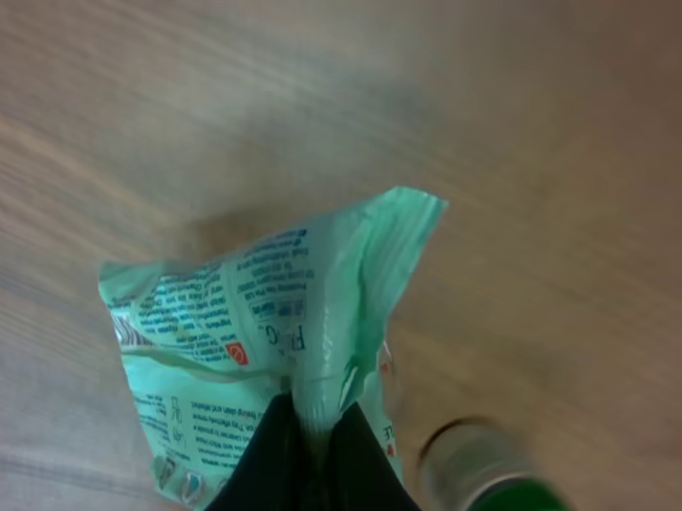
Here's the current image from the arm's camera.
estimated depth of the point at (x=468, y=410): 12.4 in
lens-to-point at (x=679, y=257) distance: 12.6 in
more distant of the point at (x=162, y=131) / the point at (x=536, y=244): the point at (x=536, y=244)
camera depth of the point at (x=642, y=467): 13.9 in
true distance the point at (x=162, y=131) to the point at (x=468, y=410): 10.2 in
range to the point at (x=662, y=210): 12.2 in
